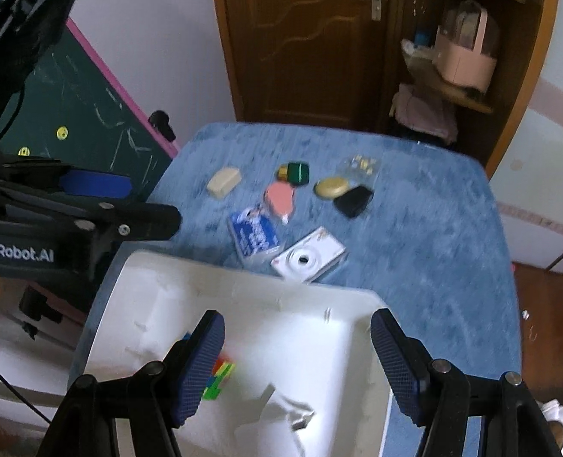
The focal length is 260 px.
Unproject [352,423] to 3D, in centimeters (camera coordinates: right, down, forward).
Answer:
(7.6, 21.6, 22.6)

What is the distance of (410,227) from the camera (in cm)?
37.5

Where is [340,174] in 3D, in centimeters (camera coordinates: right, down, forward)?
(10.3, -9.6, 45.4)

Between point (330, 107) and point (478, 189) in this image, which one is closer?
point (478, 189)

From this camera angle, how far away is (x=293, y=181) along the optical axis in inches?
16.70

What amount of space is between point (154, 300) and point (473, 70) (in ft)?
3.357

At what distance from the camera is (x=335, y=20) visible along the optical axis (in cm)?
94.2

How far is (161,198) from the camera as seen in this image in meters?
0.464

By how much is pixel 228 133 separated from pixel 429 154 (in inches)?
17.28

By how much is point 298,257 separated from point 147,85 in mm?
946

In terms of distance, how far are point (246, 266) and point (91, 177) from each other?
24.8 cm

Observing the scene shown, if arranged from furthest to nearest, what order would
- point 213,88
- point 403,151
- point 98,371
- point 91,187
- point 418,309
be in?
point 213,88
point 403,151
point 418,309
point 98,371
point 91,187

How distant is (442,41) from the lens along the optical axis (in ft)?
2.029

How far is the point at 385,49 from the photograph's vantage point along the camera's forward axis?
0.976 m

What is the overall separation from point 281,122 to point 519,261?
158.8 centimetres

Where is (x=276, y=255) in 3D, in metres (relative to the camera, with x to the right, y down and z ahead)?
(-0.007, 0.035, 0.348)

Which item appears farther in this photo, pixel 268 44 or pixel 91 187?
pixel 268 44

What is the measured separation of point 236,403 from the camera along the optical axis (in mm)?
255

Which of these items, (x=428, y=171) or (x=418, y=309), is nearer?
(x=418, y=309)

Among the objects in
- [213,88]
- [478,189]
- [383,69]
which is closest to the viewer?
[478,189]

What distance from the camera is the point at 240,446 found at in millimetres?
220

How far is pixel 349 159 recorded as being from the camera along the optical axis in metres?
0.477

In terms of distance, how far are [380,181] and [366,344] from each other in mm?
281
